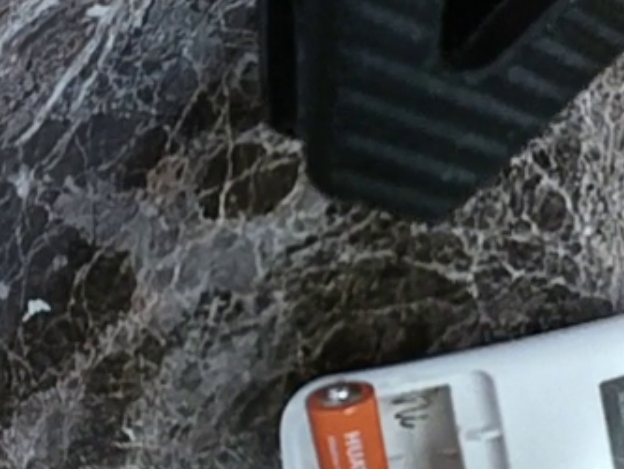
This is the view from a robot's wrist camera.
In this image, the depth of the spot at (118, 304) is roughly 12 centimetres.
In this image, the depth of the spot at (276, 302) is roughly 11 centimetres.
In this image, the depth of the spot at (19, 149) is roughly 12 centimetres.
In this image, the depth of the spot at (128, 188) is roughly 12 centimetres.
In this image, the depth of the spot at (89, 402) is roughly 11 centimetres.
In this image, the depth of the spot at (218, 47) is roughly 12 centimetres.
